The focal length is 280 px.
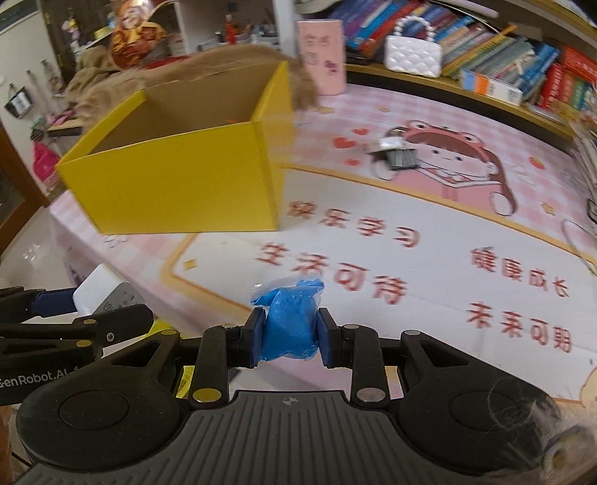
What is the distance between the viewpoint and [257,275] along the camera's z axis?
0.24 m

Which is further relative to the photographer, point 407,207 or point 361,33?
point 361,33

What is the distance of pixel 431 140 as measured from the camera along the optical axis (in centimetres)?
36.9

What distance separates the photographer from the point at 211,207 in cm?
25.5

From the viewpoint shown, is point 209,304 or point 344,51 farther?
point 344,51

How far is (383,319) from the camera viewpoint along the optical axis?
207mm

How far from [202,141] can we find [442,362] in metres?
0.21

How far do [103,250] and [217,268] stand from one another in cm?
16.6

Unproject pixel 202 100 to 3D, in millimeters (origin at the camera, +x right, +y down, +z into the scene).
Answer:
(-131, -223, 366)

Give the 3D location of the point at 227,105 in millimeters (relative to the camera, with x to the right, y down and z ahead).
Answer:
(-93, -213, 371)

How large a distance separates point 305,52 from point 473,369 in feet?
1.86

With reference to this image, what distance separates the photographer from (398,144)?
0.989ft

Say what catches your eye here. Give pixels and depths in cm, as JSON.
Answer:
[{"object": "counter", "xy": [466, 238], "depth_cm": 24.6}]

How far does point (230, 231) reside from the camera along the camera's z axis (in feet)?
0.92

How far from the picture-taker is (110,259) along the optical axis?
0.914ft

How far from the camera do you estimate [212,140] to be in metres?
0.20

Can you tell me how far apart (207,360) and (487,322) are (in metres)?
0.23

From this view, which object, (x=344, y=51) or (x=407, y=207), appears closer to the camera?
(x=407, y=207)
